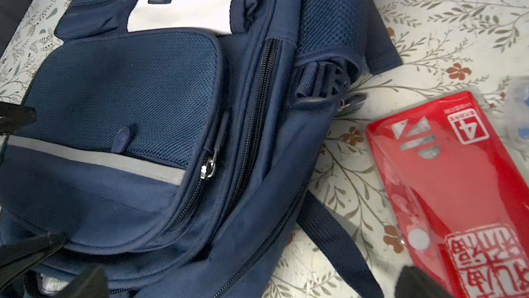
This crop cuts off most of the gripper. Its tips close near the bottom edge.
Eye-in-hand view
Distance from the claw tips to the student bag at pixel column 129, row 93 is estimated at 18.5cm.
The fingertips would draw level with the red packet at pixel column 489, row 222 after a forward move of 7.2cm.
To be in line with the red packet at pixel column 489, row 222, the fingertips should slide 14.6cm to the right.
